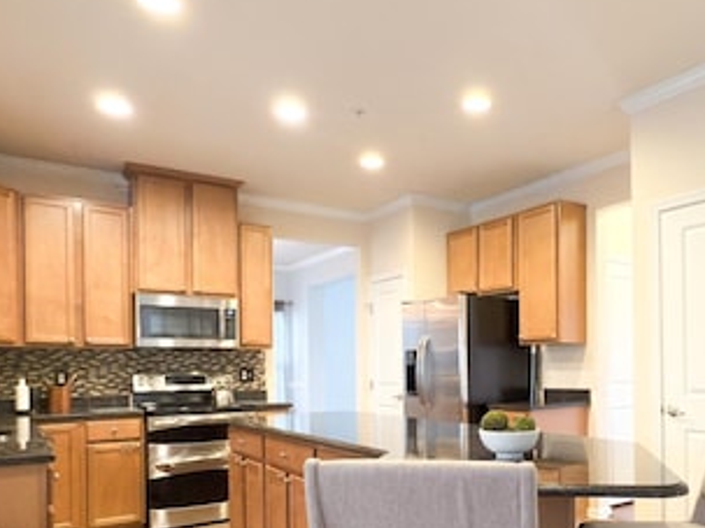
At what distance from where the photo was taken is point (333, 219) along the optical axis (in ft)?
20.2

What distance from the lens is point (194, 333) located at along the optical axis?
5.00 m

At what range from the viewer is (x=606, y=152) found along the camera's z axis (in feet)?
14.0

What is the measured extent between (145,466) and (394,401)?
2.25 m

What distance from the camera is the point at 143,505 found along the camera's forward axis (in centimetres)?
433

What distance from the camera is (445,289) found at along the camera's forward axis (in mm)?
5561

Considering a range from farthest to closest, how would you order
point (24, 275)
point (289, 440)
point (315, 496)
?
point (24, 275) → point (289, 440) → point (315, 496)

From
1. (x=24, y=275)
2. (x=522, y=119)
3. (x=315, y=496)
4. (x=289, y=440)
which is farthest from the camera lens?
(x=24, y=275)

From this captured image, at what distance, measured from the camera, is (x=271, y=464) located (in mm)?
3020

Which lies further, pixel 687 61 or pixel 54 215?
pixel 54 215

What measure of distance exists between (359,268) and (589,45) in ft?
11.8

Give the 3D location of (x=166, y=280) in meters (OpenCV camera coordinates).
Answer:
(-1.34, 0.18, 4.95)

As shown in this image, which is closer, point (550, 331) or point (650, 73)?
point (650, 73)

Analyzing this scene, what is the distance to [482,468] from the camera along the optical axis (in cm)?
110

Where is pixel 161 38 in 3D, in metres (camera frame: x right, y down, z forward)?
(-0.81, -0.98, 3.20)

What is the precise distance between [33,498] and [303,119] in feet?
8.54

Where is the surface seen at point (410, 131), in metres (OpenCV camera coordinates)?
(0.43, -0.83, 4.13)

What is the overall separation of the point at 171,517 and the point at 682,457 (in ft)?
11.4

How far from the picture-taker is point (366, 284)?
6.14 m

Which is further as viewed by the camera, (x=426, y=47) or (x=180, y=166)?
(x=180, y=166)

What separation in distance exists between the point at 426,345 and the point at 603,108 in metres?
2.36

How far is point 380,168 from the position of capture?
489 cm

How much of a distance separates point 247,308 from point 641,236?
10.6 feet
